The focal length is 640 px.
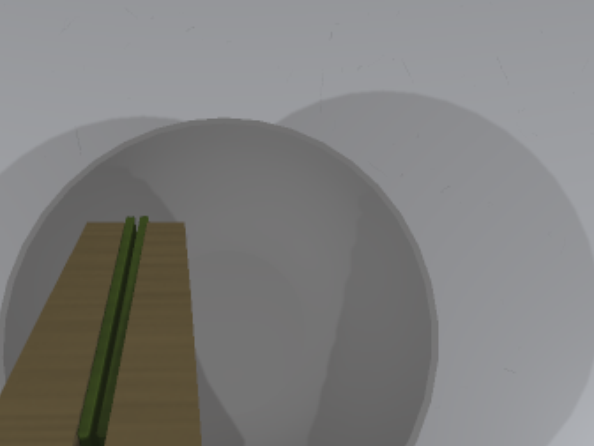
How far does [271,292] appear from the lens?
33.2cm

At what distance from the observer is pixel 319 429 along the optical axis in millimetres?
309

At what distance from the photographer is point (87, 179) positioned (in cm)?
29.8

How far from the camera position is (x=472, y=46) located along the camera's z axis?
375 millimetres

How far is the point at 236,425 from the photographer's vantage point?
0.316 metres

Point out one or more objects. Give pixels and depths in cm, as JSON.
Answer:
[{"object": "bowl", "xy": [267, 321], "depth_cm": 32.9}]

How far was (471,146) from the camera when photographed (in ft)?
1.179
